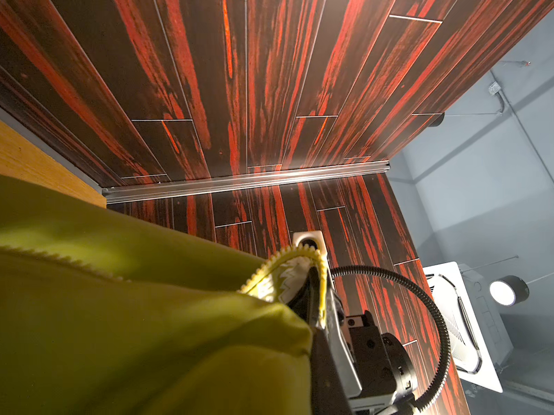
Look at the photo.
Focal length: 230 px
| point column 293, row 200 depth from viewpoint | 81.4 centimeters |
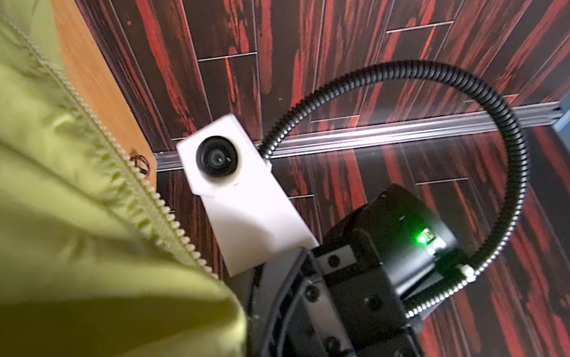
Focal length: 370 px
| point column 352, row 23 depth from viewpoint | 67.4 centimeters |
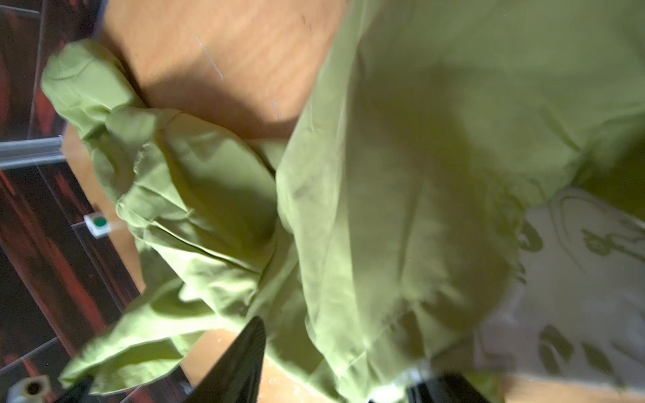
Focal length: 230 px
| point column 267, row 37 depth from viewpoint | 20.1 centimeters |
